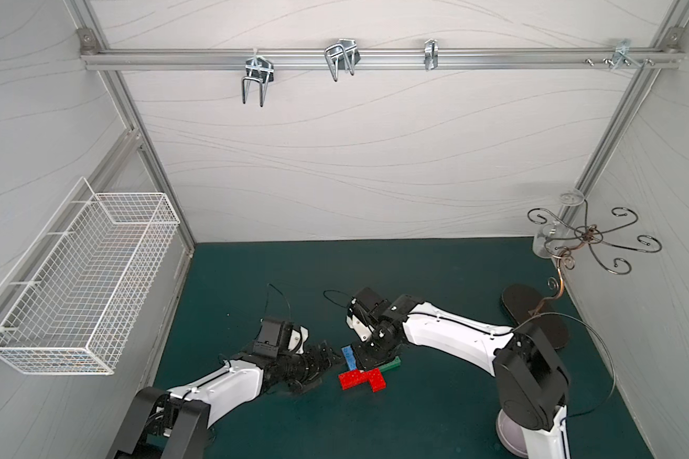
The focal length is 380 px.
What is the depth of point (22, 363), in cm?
58.4
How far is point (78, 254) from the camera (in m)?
0.730
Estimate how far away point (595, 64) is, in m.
0.799
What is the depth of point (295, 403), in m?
0.898
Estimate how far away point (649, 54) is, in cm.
82.4
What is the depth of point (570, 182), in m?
1.116
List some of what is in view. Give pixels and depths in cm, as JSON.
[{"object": "copper jewelry stand", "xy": [541, 318], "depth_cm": 104.0}, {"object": "white wire basket", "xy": [75, 297], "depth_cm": 70.3}]
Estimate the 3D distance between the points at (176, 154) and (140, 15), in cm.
31.2
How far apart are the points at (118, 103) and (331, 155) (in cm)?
50.7
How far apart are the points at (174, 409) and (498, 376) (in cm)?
42.9
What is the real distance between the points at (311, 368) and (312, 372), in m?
0.011
